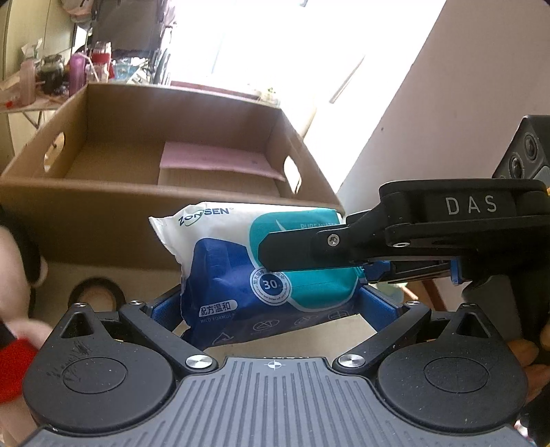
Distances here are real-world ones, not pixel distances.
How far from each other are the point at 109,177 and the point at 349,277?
37.2cm

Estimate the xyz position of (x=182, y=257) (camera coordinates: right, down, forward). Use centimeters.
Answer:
(-4.4, 1.4, 11.8)

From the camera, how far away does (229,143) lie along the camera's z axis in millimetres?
449

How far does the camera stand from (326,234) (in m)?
0.103

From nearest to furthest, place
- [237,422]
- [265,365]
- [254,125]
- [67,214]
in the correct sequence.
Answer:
[237,422] < [265,365] < [67,214] < [254,125]

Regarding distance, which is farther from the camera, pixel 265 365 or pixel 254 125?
pixel 254 125

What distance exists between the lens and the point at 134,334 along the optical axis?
0.247 feet

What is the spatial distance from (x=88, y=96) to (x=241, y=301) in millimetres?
425

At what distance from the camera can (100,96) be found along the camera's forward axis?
30.7 centimetres

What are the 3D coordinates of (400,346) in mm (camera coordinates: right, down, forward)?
(42, 38, 70)

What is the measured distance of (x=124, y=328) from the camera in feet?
0.266

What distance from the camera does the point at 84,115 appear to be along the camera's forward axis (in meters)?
0.311

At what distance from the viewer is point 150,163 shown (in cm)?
38.1

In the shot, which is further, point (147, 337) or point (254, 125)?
point (254, 125)

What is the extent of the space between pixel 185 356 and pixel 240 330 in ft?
0.187

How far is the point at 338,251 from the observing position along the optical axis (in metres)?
0.101

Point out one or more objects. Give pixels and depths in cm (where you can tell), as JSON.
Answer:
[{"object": "box", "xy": [103, 213], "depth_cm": 19.9}, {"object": "wipes pack", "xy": [241, 261]}, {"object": "tape roll", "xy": [96, 292], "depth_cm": 22.0}]

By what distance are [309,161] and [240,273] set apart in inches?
9.80
